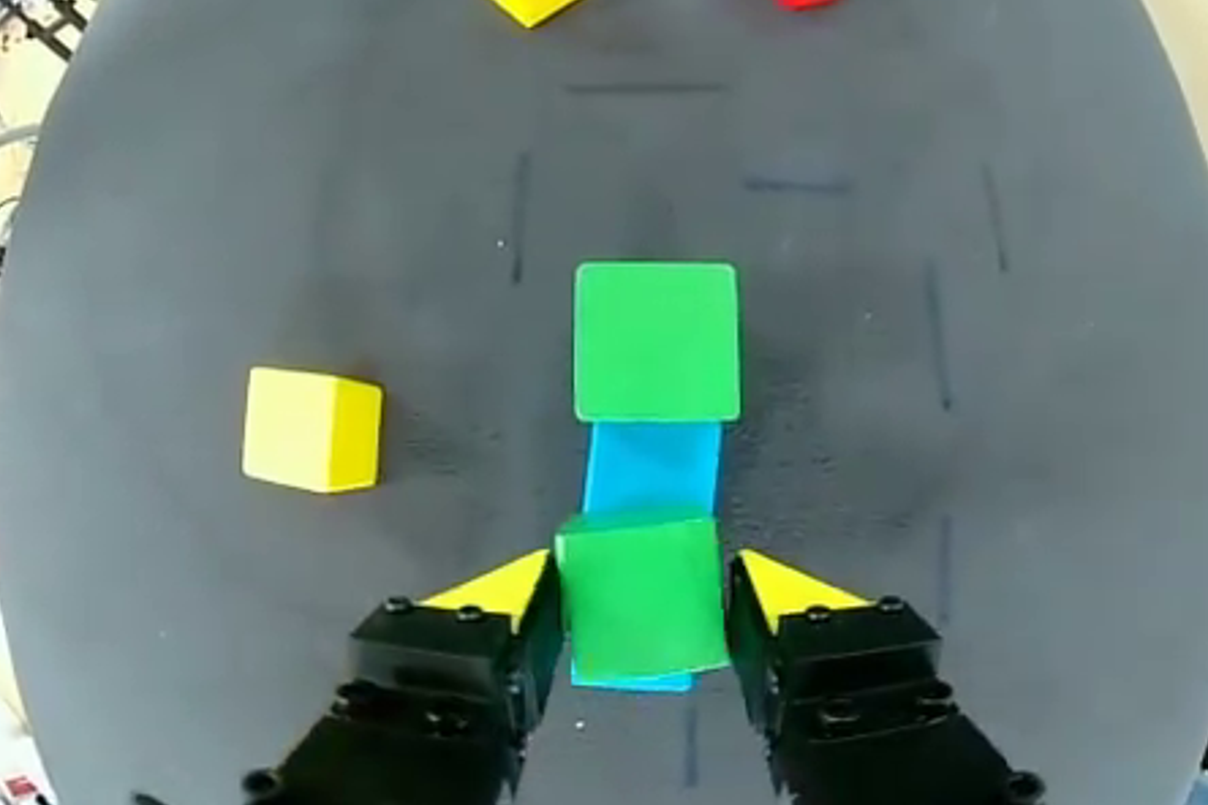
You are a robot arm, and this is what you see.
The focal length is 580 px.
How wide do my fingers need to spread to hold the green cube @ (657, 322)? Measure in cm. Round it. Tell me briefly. I'd say 3 cm.
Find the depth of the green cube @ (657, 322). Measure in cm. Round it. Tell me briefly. The camera is 11 cm from the green cube @ (657, 322).
